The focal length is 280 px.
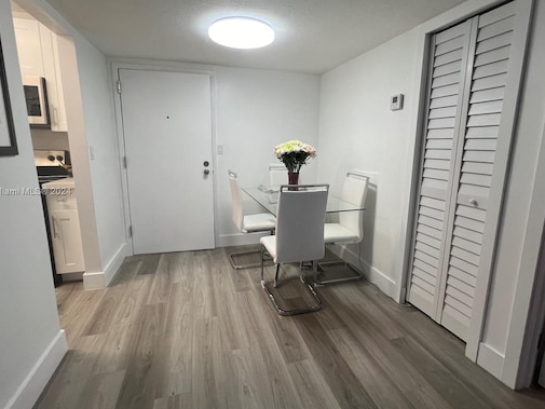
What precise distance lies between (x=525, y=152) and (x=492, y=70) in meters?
0.50

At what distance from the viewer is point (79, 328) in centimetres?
193

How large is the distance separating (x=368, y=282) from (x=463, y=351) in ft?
3.02

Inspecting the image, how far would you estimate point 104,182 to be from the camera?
2.49m

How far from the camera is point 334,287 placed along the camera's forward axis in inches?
97.1

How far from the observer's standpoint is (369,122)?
2424 mm

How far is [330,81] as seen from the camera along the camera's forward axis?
3.03 m

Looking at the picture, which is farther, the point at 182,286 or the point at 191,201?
the point at 191,201

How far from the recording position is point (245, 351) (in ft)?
5.67

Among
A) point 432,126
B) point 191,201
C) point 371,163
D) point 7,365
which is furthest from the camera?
point 191,201

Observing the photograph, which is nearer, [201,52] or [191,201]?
[201,52]

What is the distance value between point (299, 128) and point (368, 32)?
1.43 metres

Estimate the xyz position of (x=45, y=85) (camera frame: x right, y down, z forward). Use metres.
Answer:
(-1.79, -0.95, 2.19)

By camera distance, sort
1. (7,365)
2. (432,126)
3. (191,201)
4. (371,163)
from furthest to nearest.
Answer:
(191,201) > (371,163) > (432,126) > (7,365)

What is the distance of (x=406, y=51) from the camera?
1.97 m

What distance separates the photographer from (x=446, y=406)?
1.36 meters

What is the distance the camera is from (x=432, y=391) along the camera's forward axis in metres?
1.45

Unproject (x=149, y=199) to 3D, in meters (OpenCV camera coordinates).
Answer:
(-1.33, -0.07, 3.04)

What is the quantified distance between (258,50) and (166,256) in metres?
2.31

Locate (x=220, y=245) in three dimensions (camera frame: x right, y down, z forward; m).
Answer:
(-0.62, 0.48, 3.38)

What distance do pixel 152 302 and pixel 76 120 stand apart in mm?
1510

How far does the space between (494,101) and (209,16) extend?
1.76 metres
